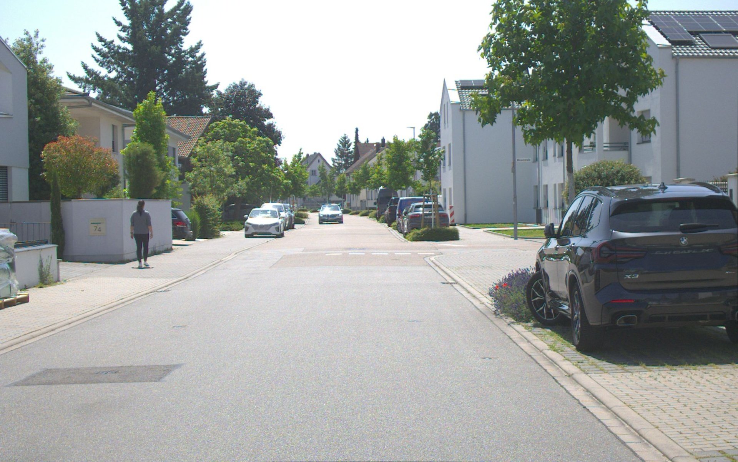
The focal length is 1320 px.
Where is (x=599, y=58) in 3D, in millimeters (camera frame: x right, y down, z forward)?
(3192, -2280, 18082)

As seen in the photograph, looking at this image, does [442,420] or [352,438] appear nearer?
[352,438]

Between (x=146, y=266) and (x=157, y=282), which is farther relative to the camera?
(x=146, y=266)

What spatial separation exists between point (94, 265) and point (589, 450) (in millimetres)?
28290

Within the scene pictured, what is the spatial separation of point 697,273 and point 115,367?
5.79 m

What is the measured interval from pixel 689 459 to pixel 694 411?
179 cm

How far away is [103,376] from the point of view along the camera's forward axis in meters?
12.4

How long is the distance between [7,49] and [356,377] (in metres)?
30.3

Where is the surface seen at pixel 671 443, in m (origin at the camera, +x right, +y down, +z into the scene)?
(1.98, 1.40, 8.56)

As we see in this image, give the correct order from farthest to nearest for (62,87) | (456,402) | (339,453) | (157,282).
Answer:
(62,87) → (157,282) → (456,402) → (339,453)

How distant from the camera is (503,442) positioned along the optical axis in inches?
343

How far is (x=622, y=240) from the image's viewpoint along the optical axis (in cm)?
1277

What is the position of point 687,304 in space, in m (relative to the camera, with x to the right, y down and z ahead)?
(3.07, 0.74, 12.58)

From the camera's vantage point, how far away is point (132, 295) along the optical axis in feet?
80.8

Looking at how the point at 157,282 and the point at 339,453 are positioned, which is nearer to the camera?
the point at 339,453

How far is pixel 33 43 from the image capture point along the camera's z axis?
4499cm

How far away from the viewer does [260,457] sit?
26.7 ft

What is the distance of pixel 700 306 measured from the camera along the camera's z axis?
12.6 metres

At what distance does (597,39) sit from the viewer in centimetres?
1781

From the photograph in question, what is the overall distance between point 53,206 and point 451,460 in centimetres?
3095

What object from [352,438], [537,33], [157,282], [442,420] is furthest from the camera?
[157,282]

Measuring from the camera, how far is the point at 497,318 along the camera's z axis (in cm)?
1865

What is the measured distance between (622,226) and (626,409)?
10.7ft
